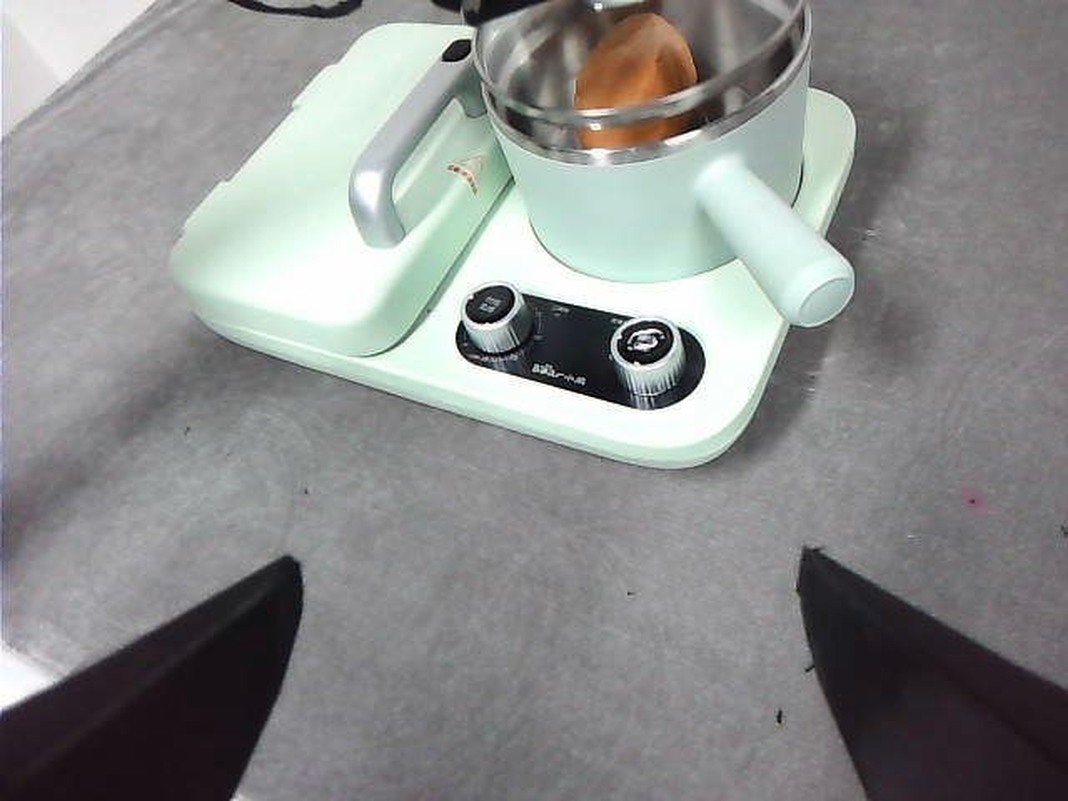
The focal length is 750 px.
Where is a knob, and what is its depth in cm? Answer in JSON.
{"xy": [498, 321], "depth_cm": 38.1}
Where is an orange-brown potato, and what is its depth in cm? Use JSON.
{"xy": [639, 65], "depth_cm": 35.9}
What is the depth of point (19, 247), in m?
0.660
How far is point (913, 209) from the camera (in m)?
0.448
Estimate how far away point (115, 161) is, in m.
0.704
